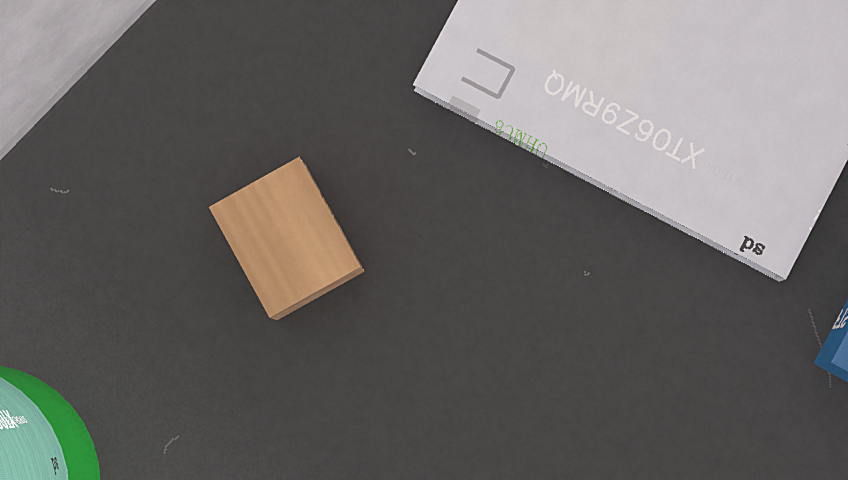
Query: Need depth of pixel 770,15 from the camera. Give it in inches.
Result: 19.6 inches
Query: I'd like the distance from the camera to the block at pixel 286,239. Give it in inches.
Result: 19.1 inches
Query: Range to pixel 262,227 in inches?
Result: 19.2 inches
Query: If I'm looking through this camera, how far away is pixel 512,63 in inches?
Result: 19.6 inches
Query: Give the 3D distance separating the block at pixel 286,239 and pixel 262,227. Give it in inches.
Result: 0.3 inches
Query: Tell me how far into the scene pixel 565,341 sits, measured from the camera. Give it in inches.
Result: 19.7 inches
Query: What's the depth of pixel 442,86 in this frame in inches?
Result: 19.6 inches
Query: Can you tell if pixel 662,302 is more than 40 inches away from the camera? Return a boolean.
Result: False
